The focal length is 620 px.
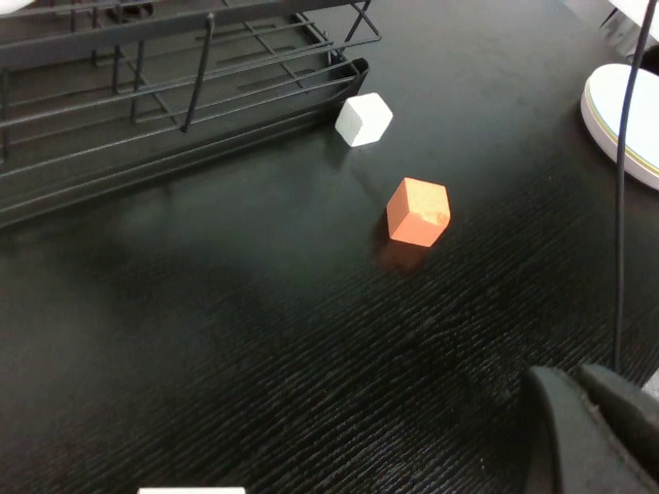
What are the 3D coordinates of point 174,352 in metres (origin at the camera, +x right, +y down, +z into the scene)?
(-0.092, 0.059, 0.381)

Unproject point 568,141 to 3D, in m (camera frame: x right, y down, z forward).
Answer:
(0.269, -0.126, 0.692)

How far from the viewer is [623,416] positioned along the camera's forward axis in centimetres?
9.3

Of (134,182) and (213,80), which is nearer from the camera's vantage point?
(134,182)

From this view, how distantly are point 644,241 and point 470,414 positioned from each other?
32.4cm

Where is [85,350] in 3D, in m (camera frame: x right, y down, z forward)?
(-0.139, 0.055, 0.363)

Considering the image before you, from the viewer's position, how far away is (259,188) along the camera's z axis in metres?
0.492

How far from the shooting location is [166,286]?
0.407 meters

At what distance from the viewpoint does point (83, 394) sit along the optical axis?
348mm

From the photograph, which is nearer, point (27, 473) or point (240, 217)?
point (27, 473)

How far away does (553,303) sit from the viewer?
0.522m

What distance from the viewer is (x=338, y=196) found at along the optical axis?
518 mm

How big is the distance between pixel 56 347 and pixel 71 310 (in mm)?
26

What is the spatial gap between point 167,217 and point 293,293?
10.5 cm

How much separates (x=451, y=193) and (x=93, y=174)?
0.308 metres

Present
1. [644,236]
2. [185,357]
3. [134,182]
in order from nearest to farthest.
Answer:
[185,357] → [134,182] → [644,236]

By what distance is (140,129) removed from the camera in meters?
0.464

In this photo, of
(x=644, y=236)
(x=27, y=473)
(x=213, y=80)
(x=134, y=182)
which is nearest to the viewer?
(x=27, y=473)

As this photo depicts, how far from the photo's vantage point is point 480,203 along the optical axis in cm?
57.3

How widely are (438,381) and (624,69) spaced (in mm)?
582

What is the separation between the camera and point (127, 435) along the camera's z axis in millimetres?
342
